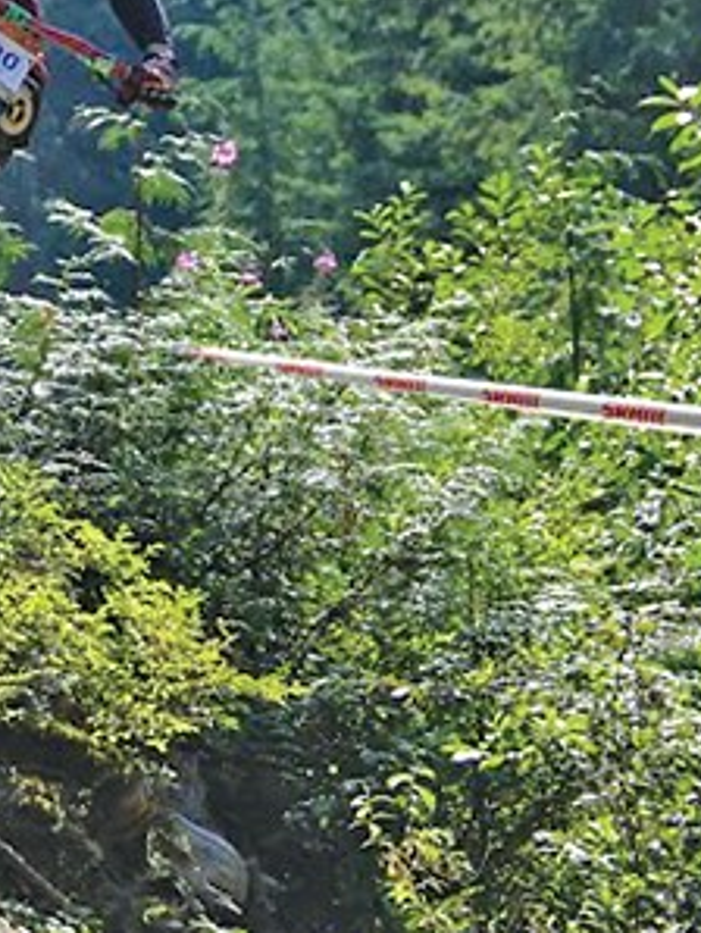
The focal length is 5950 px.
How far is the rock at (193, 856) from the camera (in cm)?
1565.5
